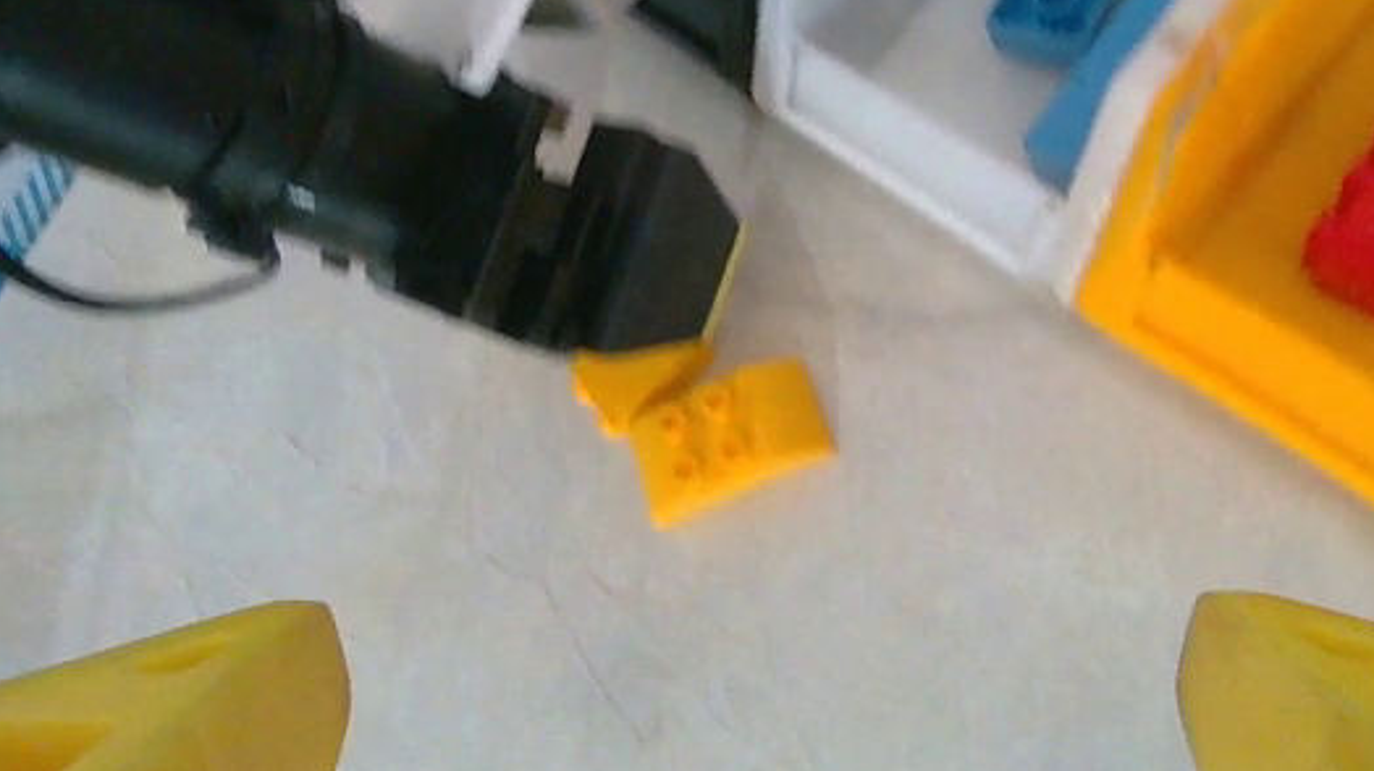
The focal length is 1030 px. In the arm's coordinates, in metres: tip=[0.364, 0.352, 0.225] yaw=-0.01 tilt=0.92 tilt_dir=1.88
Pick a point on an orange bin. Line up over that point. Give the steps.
Orange bin: pixel (1280, 342)
Spot straight below the gripper: (1055, 676)
Error right in the image ~ 0.063 m
Error up in the image ~ 0.069 m
Image right, in the arm's axes = (cos(yaw), sin(yaw)) = (cos(-0.01), sin(-0.01)) = (1.000, -0.010)
Image up, in the arm's axes = (-sin(yaw), cos(yaw)) = (0.010, 1.000)
Move = error right * image right + error up * image up = 0.063 * (1.000, -0.010) + 0.069 * (0.010, 1.000) = (0.064, 0.068) m
New position = tip + move = (0.364, 0.352) + (0.064, 0.068) = (0.428, 0.420) m
Length of the move = sqrt(0.064**2 + 0.068**2) = 0.093 m
Already lined up (within 0.02 m)? 0.093 >= 0.02, so no
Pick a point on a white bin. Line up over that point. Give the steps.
White bin: pixel (913, 132)
Spot straight below the gripper: (1055, 676)
Error right in the image ~ -0.015 m
Error up in the image ~ 0.141 m
Image right, in the arm's axes = (cos(yaw), sin(yaw)) = (cos(-0.01), sin(-0.01)) = (1.000, -0.010)
Image up, in the arm's axes = (-sin(yaw), cos(yaw)) = (0.010, 1.000)
Move = error right * image right + error up * image up = -0.015 * (1.000, -0.010) + 0.141 * (0.010, 1.000) = (-0.014, 0.141) m
New position = tip + move = (0.364, 0.352) + (-0.014, 0.141) = (0.350, 0.493) m
Length of the move = sqrt((-0.014)**2 + 0.141**2) = 0.142 m
Already lined up (within 0.02 m)? 0.142 >= 0.02, so no
